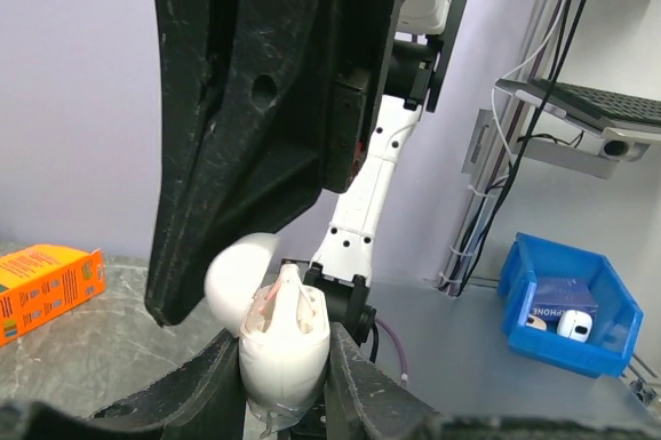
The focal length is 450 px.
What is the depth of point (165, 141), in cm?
13.1
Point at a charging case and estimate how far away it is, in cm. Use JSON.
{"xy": [283, 360], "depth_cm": 10.7}
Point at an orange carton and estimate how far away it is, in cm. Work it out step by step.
Position in the image: (24, 293)
Edge pixels: (13, 251), (42, 324)
Span in pixels = √((42 − 13)² + (324 − 251)²) = 79 px
Real span ≈ 9.6 cm
Distance = focal length × real span / span in pixels = 450 × 9.6 / 79 = 54.7 cm
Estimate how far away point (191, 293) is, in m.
0.145
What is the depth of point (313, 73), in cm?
13.5
